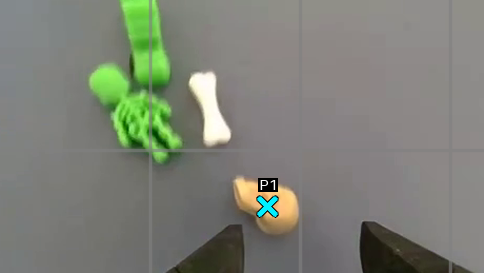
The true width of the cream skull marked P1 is 2.2cm.
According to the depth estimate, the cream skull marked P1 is 11.4cm from the camera.
